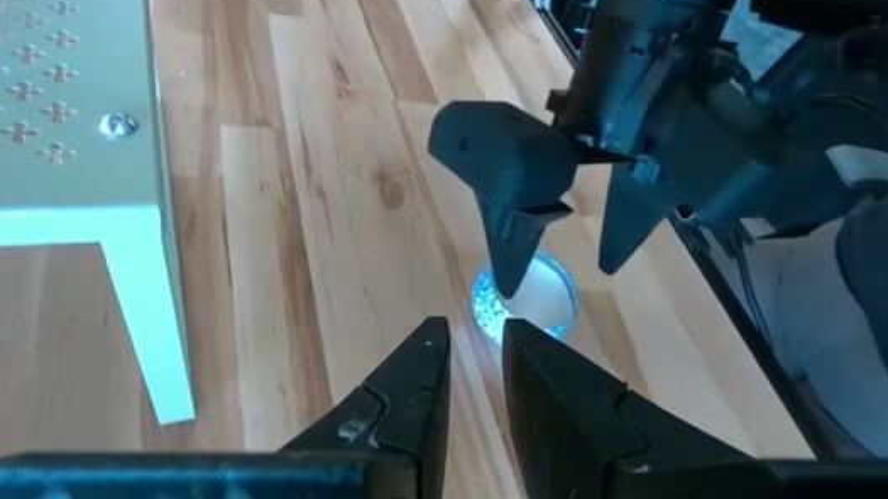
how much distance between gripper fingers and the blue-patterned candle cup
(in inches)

8.9

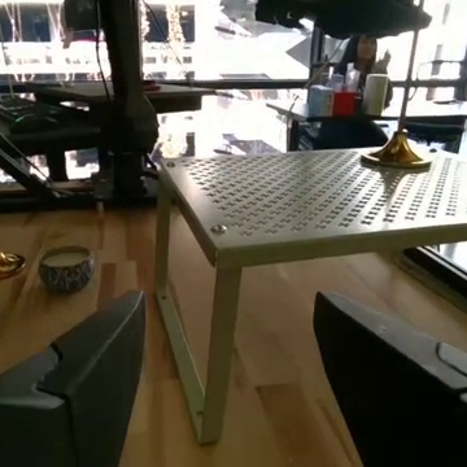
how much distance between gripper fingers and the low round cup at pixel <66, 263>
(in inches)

15.7

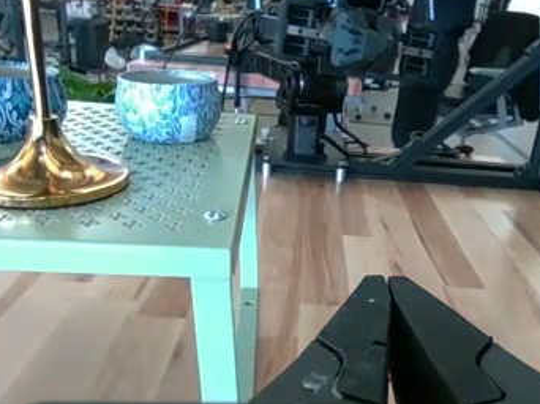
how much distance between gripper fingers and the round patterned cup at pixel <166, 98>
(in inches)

8.8

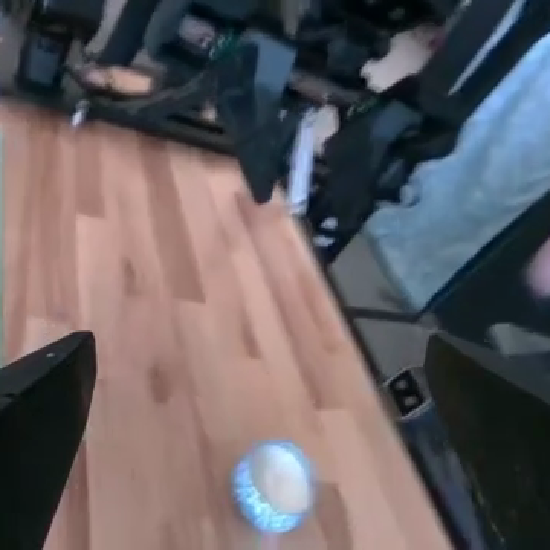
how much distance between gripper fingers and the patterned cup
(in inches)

11.5

